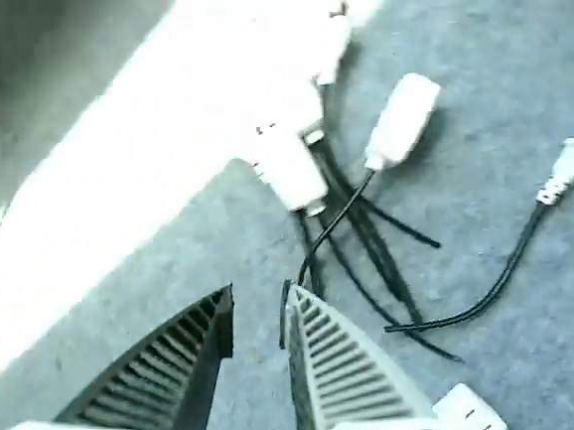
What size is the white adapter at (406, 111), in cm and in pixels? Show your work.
True size ≈ 5.5 cm
Edge pixels: (376, 170), (425, 77)
Apparent size = sqrt((425 - 376)^2 + (170 - 77)^2) = 105 px
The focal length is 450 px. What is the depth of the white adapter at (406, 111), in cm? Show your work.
Depth = focal length * true size / apparent size = 450 * 5.5 / 105 = 23.6 cm
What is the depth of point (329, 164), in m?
0.274
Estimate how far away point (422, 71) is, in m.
0.265
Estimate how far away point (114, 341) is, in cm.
31.0
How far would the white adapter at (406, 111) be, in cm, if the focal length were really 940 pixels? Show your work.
Depth = focal length * true size / apparent size = 940 * 5.5 / 105 = 49.2 cm
